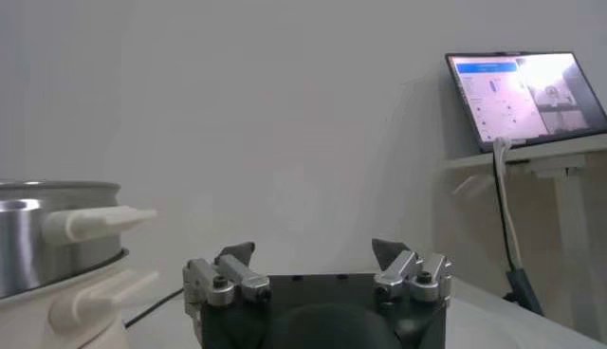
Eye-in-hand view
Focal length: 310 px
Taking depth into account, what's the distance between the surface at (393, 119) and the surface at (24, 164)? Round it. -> approximately 0.77 metres
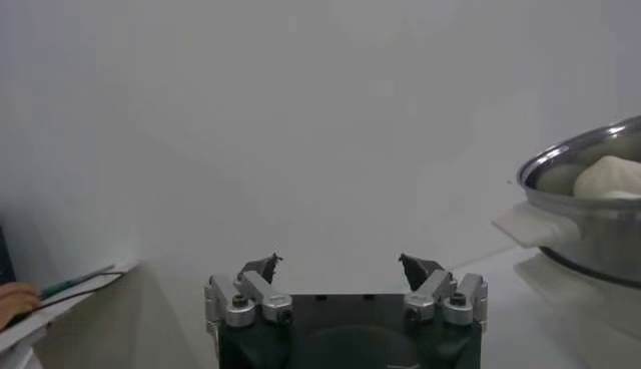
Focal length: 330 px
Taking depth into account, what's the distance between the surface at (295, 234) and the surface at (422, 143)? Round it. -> approximately 0.31 metres
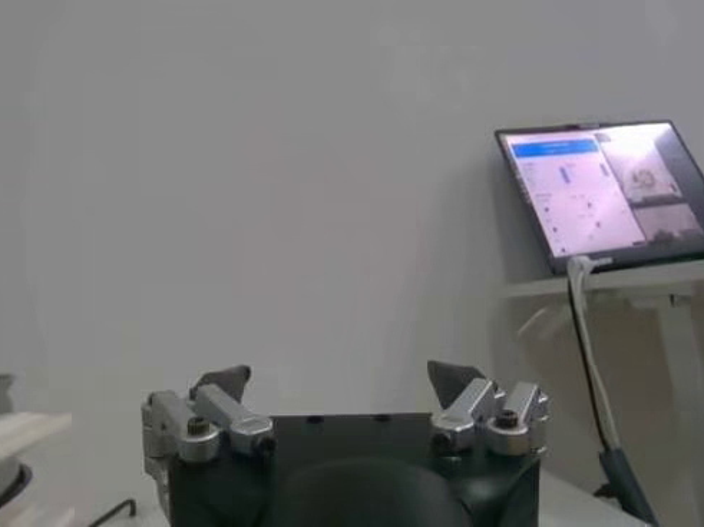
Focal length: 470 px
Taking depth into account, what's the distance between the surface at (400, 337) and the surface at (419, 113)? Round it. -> approximately 0.36 metres
